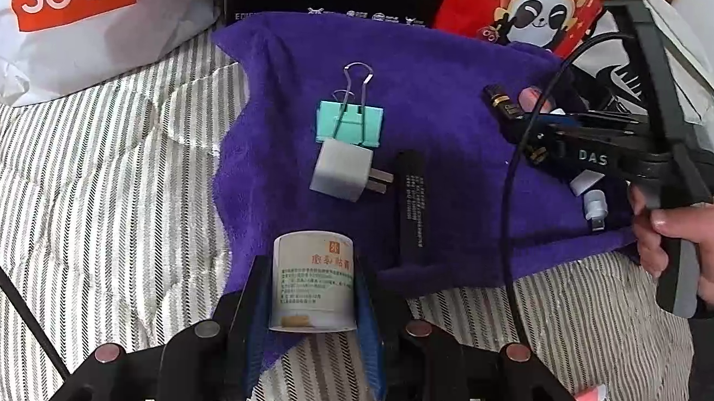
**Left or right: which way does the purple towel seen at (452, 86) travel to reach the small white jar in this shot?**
left

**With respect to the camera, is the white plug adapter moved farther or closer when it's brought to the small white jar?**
closer

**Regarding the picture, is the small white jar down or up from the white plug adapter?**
down

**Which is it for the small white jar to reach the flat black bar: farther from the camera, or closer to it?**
farther

